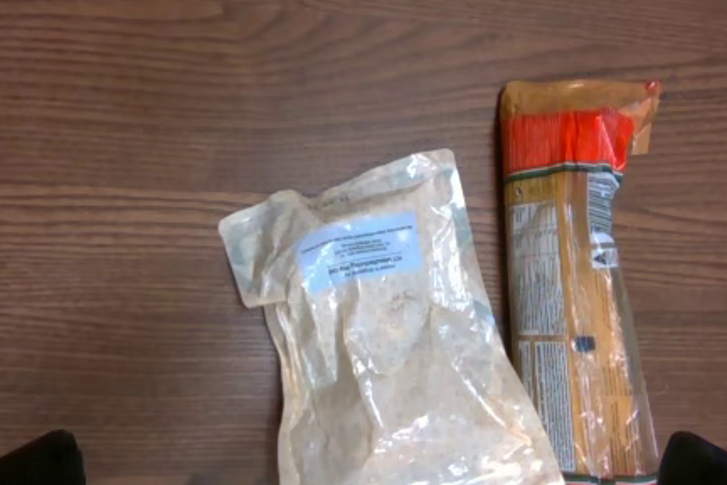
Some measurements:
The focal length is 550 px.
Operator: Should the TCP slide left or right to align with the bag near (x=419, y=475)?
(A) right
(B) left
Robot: A
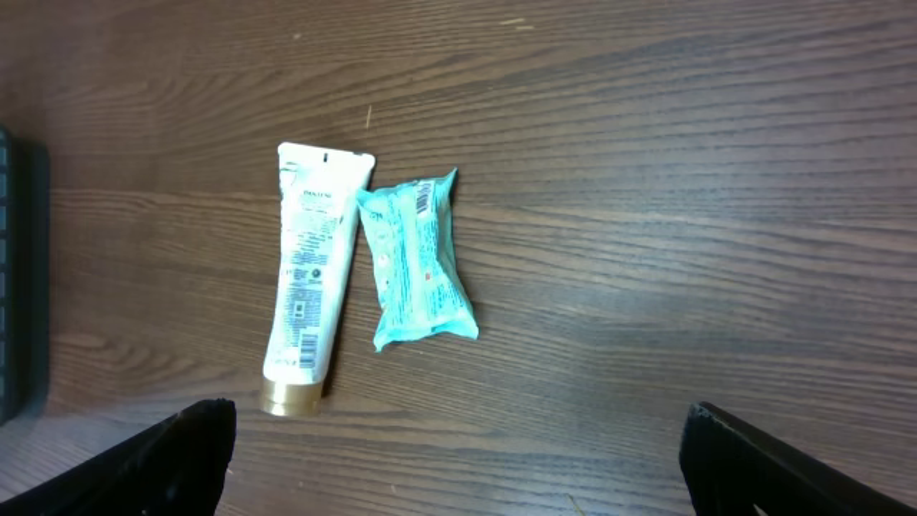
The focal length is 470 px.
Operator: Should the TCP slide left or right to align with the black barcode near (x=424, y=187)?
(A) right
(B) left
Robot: B
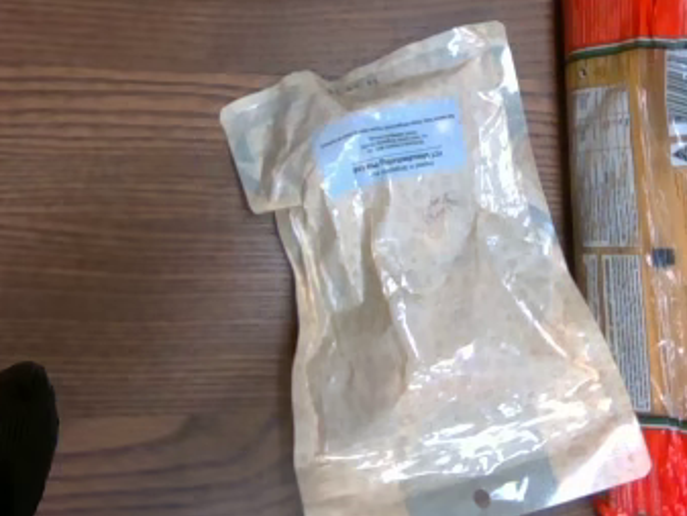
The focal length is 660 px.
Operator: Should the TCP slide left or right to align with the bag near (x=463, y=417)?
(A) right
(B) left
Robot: A
